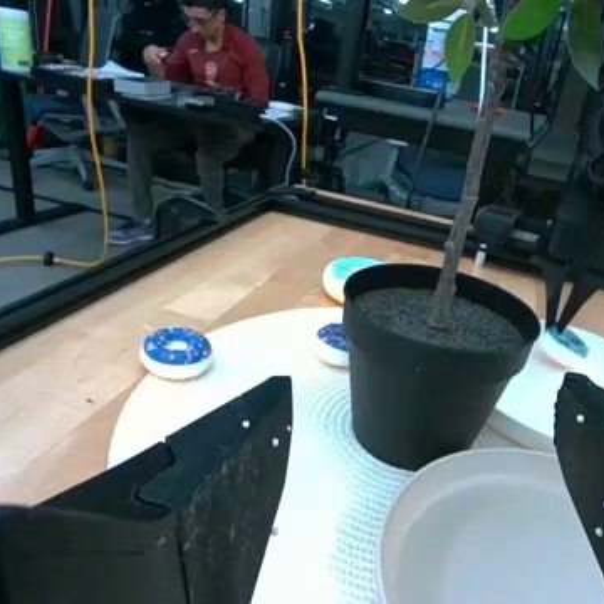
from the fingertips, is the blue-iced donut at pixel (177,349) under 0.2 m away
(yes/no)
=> No.
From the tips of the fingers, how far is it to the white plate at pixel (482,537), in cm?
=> 22.0 cm.
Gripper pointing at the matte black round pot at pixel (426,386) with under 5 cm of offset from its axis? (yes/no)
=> No.
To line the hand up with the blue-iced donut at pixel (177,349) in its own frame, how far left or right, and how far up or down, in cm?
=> 15.4 cm left; 10.5 cm down.
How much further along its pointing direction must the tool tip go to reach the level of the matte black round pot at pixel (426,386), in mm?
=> 171 mm.
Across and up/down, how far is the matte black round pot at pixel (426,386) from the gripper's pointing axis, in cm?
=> 1.7 cm right; 8.8 cm down.
